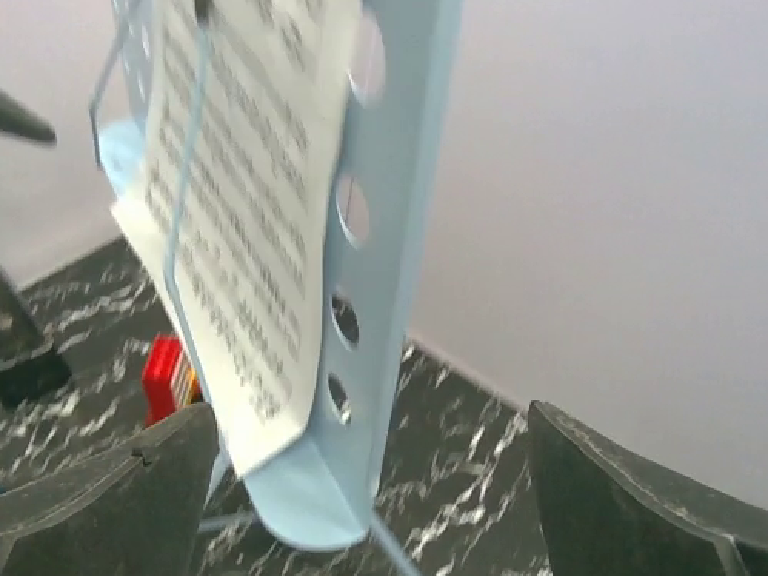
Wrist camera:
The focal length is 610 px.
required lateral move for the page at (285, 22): left
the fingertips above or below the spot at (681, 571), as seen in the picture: above
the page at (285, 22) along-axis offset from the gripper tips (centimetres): 10.0
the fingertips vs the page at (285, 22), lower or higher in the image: lower
